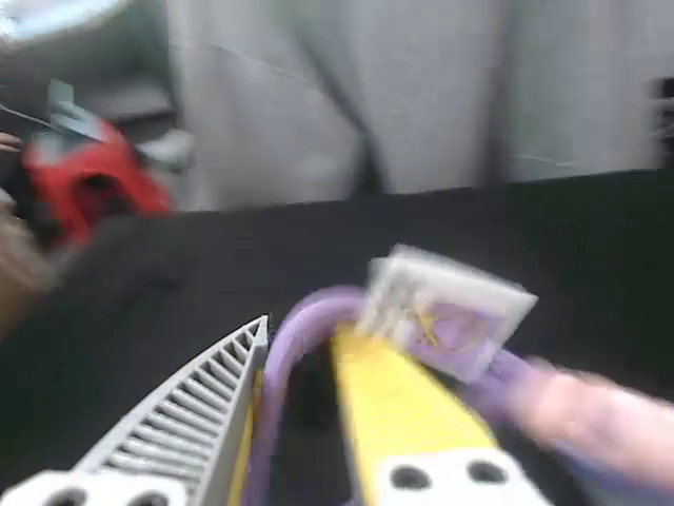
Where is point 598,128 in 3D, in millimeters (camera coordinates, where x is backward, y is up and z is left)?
(-555, 138, -320)

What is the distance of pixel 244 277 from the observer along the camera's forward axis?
48.1 centimetres

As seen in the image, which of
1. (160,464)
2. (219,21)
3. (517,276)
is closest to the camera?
(160,464)

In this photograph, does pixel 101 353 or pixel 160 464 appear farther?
pixel 101 353

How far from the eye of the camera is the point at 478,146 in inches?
23.67

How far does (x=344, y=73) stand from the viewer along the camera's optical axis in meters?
0.58

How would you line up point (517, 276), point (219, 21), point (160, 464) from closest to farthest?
point (160, 464) < point (517, 276) < point (219, 21)

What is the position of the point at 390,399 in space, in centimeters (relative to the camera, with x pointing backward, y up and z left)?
(-10.0, -3.2, -1.4)

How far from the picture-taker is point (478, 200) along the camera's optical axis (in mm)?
468

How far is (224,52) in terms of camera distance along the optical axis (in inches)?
22.90

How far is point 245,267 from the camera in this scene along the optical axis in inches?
19.35

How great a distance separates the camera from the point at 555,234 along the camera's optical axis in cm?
41.4

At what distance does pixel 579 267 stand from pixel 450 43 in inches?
11.69

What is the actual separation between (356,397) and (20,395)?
46.3 cm

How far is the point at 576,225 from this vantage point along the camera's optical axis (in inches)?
16.33

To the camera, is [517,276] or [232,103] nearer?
[517,276]

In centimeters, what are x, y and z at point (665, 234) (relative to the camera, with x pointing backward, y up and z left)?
(-38.5, 1.0, -27.6)

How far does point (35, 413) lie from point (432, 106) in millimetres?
529

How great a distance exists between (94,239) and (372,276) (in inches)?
14.82

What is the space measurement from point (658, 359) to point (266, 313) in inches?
11.90

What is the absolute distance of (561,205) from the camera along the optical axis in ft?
1.43

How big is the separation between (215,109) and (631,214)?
0.48 m

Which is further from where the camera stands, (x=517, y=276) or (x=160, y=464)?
(x=517, y=276)
